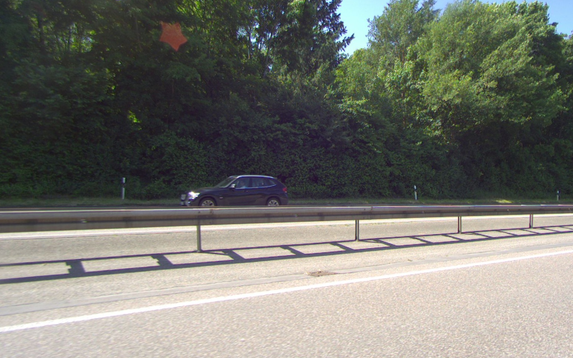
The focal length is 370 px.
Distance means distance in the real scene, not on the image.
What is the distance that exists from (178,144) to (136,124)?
2.66 m

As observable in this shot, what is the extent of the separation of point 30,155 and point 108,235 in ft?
48.6

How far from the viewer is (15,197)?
17.6 meters

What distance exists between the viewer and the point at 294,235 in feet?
29.8

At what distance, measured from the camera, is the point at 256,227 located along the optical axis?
972 centimetres

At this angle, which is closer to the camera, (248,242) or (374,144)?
(248,242)

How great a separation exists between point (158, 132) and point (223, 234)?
16001mm

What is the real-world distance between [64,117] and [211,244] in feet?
51.0

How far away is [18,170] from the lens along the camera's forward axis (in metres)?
18.7

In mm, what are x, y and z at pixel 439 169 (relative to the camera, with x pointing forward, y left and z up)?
(33132, -14068, 817)

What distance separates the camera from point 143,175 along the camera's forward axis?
75.0 feet

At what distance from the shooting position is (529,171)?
40.8 m

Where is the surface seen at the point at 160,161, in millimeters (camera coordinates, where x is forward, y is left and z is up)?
(22280, 7461, 953)

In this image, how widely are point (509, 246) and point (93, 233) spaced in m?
10.1

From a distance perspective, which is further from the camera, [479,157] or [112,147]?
[479,157]

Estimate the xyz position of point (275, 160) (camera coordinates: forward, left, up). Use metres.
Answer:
(25.18, 0.73, 1.21)

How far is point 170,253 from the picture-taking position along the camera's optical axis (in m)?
7.05

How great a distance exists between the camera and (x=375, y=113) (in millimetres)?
31126

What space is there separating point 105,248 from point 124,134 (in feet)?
54.2

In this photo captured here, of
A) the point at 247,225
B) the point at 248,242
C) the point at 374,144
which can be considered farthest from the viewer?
the point at 374,144

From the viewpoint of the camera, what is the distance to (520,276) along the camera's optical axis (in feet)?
20.0

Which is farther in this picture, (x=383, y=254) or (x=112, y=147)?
(x=112, y=147)

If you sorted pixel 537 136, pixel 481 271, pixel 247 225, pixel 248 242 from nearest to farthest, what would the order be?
pixel 481 271
pixel 248 242
pixel 247 225
pixel 537 136
